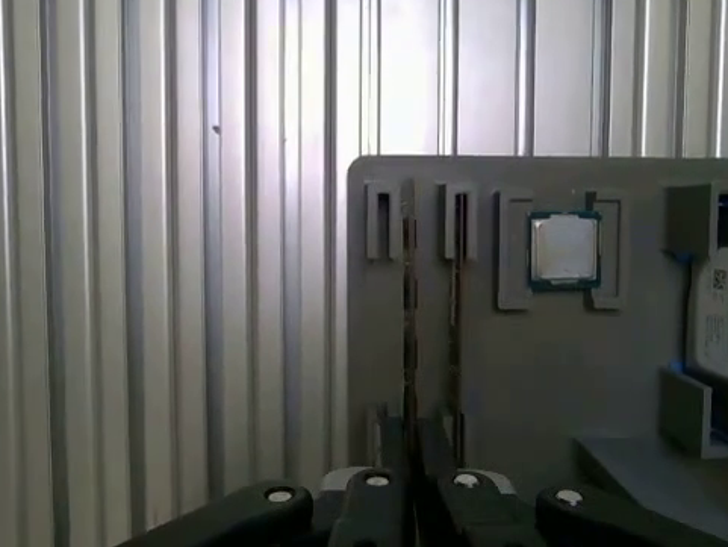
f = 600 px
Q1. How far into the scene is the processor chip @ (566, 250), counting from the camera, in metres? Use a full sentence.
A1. The distance from the camera to the processor chip @ (566, 250) is 0.284 m.

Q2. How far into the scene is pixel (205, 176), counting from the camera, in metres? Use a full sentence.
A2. The distance from the camera to pixel (205, 176) is 0.295 m.

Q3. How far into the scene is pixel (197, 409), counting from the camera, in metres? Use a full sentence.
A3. The distance from the camera to pixel (197, 409) is 0.306 m.

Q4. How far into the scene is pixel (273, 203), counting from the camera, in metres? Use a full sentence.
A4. The distance from the camera to pixel (273, 203) is 0.297 m.

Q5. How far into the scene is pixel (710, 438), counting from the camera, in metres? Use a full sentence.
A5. The distance from the camera to pixel (710, 438) is 0.276 m.

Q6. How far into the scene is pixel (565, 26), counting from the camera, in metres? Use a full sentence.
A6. The distance from the camera to pixel (565, 26) is 0.293 m.

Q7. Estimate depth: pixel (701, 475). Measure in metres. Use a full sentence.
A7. Measured from the camera, pixel (701, 475) is 0.314 m away.

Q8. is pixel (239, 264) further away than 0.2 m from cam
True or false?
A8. true

